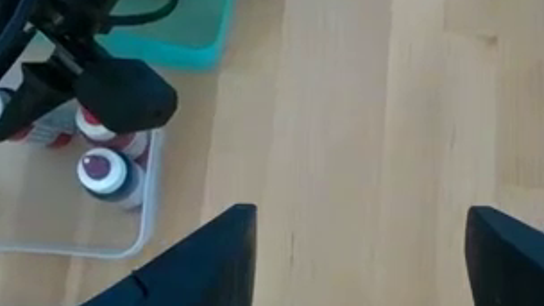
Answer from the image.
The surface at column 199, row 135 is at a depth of 47.5 cm.
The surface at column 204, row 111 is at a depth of 47.9 cm.
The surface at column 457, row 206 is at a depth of 46.2 cm.
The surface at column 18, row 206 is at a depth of 46.3 cm.
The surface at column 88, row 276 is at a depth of 45.2 cm.
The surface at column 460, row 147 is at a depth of 47.2 cm.
